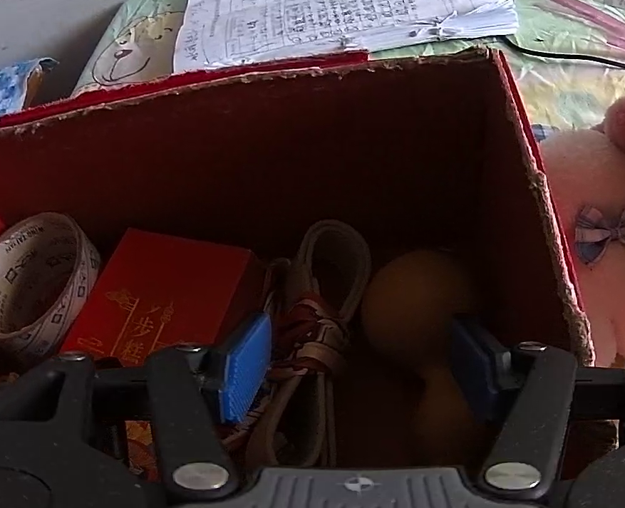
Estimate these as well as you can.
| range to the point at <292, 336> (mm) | 232 |
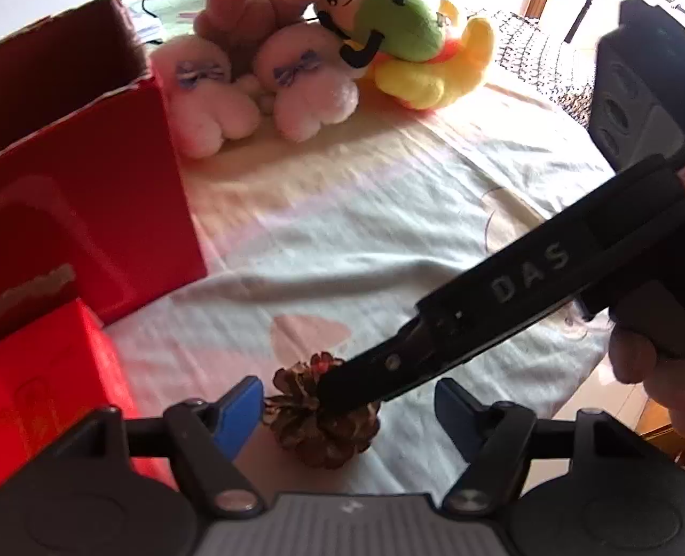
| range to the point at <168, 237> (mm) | 180 |
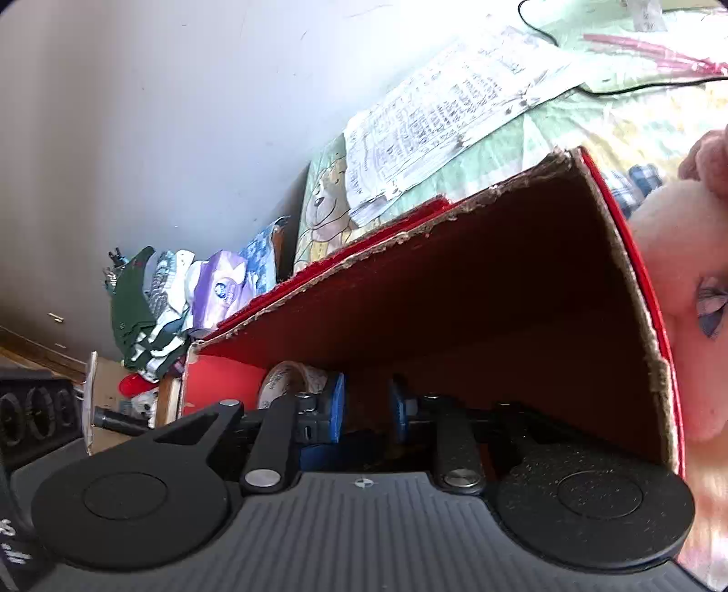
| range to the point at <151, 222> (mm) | 665 |
